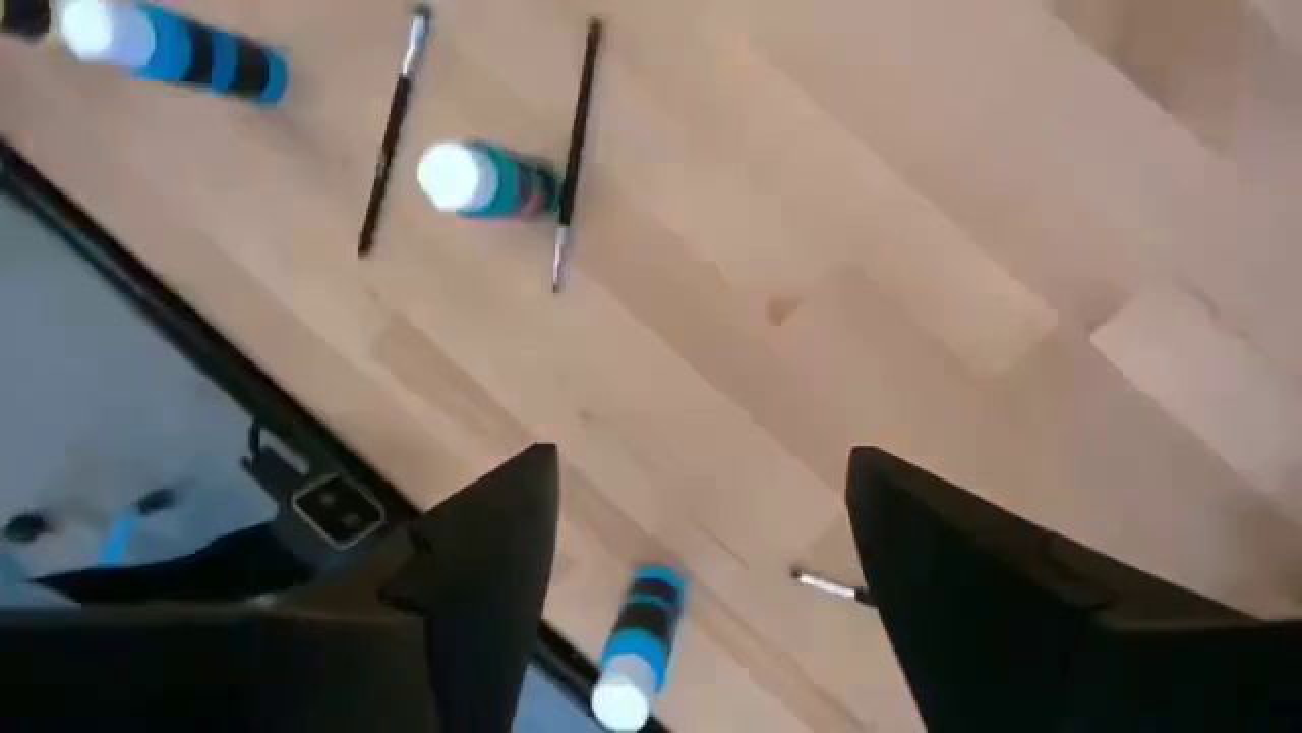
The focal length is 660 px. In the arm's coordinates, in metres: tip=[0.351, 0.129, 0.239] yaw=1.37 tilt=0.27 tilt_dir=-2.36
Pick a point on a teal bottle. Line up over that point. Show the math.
Teal bottle: at (479, 180)
Where the gripper would land: (776, 301)
Offset right in the image ~ -0.115 m
Offset up in the image ~ 0.057 m
Image right, in the arm's axes = (cos(yaw), sin(yaw)) = (cos(1.37), sin(1.37)) = (0.199, 0.980)
Image up, in the arm's axes = (-sin(yaw), cos(yaw)) = (-0.980, 0.199)
Move = offset right * image right + offset up * image up = -0.115 * (0.199, 0.980) + 0.057 * (-0.980, 0.199) = (-0.079, -0.101) m
Goal = tip + move = (0.351, 0.129) + (-0.079, -0.101) = (0.272, 0.028) m
Length of the move = sqrt((-0.079)**2 + (-0.101)**2) = 0.128 m
Lined up before the move (within 0.02 m)? 0.128 >= 0.02, so no
